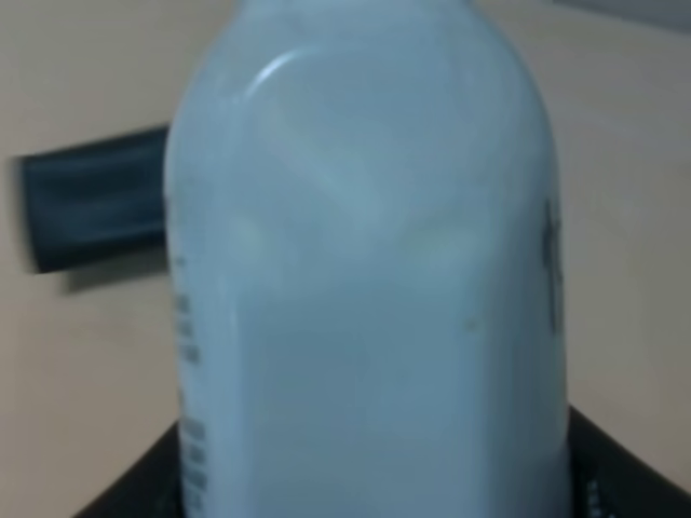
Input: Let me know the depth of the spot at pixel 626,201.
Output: roughly 13.1 inches
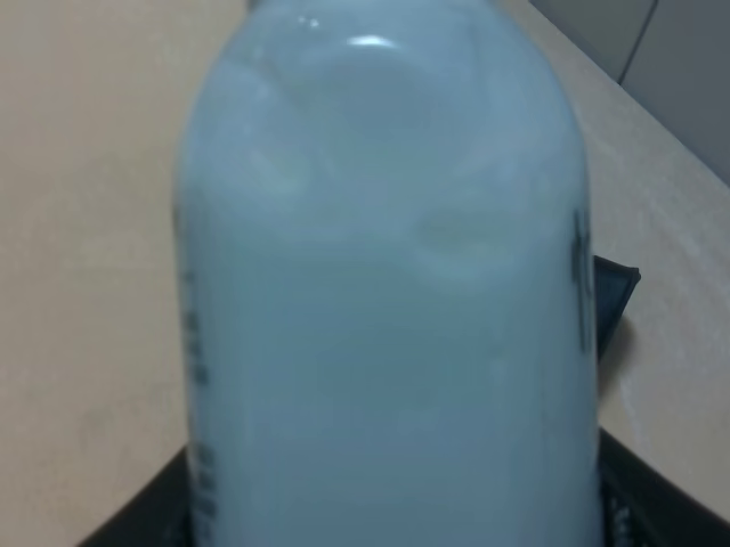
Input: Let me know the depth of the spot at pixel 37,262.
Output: roughly 9.5 inches
